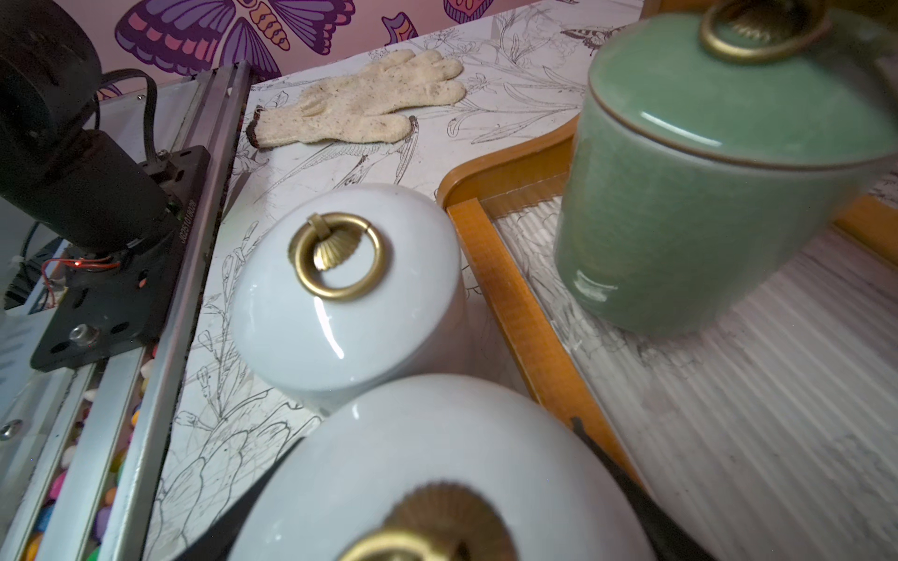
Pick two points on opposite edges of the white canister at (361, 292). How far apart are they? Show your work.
Actual size ≈ 6.9 cm
Endpoints: (233, 333), (459, 262)
Size in the image = √((459 - 233)² + (333 - 262)²) = 237 px
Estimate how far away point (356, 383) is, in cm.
7.8
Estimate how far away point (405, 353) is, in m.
0.081
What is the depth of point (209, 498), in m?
0.142
